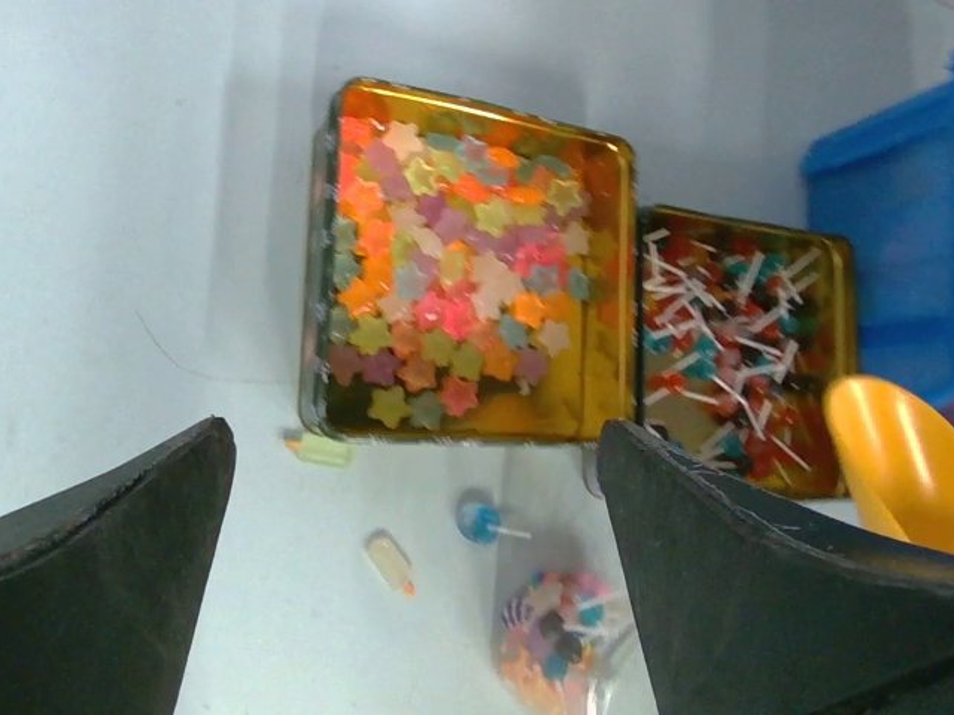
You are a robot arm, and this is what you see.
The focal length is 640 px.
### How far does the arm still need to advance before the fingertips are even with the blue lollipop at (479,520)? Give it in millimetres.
about 76 mm

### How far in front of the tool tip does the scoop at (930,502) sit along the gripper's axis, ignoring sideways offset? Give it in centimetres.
about 3 cm

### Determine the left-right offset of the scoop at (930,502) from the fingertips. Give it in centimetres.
20 cm right

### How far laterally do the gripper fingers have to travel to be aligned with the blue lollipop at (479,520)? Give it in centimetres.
4 cm right

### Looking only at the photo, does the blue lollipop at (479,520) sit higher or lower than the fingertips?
lower

